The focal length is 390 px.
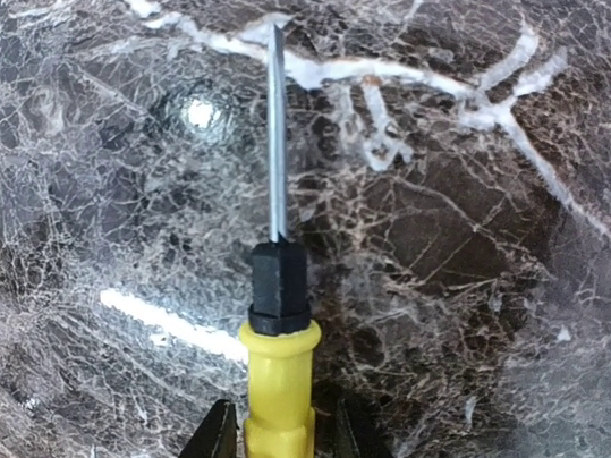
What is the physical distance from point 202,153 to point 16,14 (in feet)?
0.357

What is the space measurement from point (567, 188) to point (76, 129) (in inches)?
5.47

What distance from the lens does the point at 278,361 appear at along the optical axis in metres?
0.081

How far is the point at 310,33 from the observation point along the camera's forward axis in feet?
0.285

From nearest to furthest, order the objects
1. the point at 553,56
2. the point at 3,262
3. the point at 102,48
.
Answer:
the point at 553,56 → the point at 102,48 → the point at 3,262

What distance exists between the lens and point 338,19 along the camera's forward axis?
0.085 m

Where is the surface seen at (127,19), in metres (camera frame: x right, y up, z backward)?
(-0.053, 0.063, -0.097)

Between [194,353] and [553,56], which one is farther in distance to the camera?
[194,353]

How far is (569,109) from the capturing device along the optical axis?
0.076m

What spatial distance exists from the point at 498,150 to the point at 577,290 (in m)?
0.041

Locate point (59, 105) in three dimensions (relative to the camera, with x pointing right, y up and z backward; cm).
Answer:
(-8.0, 4.0, -10.5)

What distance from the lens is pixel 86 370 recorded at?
0.380ft

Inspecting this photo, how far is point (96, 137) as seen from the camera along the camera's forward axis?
0.339ft

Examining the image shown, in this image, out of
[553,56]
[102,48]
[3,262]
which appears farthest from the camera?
[3,262]

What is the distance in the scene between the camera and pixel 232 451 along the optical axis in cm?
9.4

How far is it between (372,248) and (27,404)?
160mm

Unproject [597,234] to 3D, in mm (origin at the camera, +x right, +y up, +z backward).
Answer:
(73, -2, -78)

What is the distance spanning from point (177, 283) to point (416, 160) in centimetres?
7.0

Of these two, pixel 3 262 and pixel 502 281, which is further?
pixel 3 262

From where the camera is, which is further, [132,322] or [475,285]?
[132,322]

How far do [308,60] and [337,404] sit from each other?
0.088 m

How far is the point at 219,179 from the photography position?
0.316 feet

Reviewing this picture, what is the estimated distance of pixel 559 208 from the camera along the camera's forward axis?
0.080 meters
